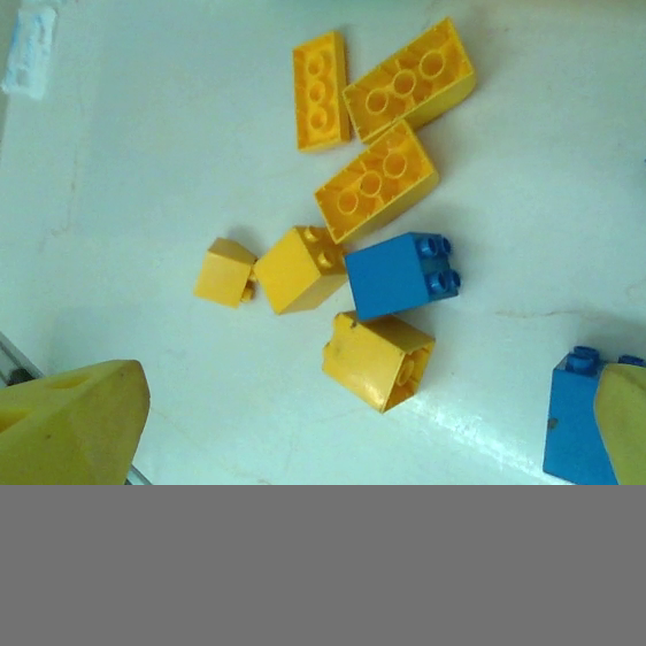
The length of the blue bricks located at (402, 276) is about five centimetres.
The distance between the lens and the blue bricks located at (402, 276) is twenty centimetres.
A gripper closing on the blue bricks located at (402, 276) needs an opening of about three centimetres.
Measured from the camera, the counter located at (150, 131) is thirty-seven centimetres away.
